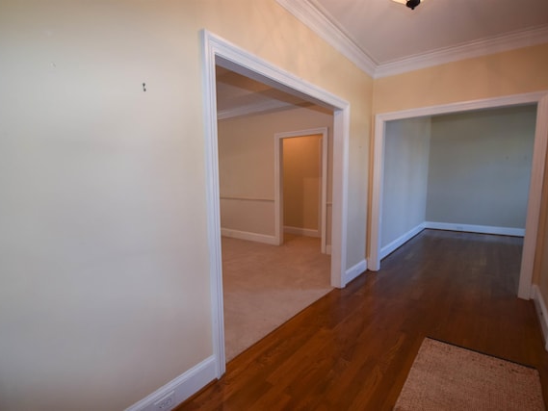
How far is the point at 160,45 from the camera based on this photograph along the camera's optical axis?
133cm

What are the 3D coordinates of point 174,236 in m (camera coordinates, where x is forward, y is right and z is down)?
(1.46, -0.54, 0.17)

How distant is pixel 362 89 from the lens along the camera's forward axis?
10.5ft

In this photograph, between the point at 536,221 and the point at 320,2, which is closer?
the point at 320,2

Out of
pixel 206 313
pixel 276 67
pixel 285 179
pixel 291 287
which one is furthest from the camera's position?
pixel 285 179

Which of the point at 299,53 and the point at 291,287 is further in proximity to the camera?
the point at 291,287

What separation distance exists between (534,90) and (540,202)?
43.3 inches

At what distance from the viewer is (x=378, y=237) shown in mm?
3594

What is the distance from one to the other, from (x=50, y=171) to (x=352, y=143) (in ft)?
9.23

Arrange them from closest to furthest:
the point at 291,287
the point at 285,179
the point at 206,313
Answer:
the point at 206,313 < the point at 291,287 < the point at 285,179

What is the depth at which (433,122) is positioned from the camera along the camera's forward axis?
20.1 ft

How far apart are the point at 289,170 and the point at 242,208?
4.91ft

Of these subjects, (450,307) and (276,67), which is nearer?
(276,67)

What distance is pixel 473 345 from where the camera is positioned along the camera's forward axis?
204cm

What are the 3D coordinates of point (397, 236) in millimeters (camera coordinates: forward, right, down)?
(4674, 2213, 552)

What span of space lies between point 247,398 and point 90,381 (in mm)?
859

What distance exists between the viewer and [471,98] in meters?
2.83

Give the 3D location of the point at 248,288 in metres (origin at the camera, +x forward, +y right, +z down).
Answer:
(3.11, -0.29, 0.98)

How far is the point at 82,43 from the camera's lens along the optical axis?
109 centimetres

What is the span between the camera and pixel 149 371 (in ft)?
4.62

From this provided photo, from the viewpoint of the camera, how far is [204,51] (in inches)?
58.5

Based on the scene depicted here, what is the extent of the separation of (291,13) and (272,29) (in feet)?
1.04

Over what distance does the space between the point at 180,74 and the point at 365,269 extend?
324 cm
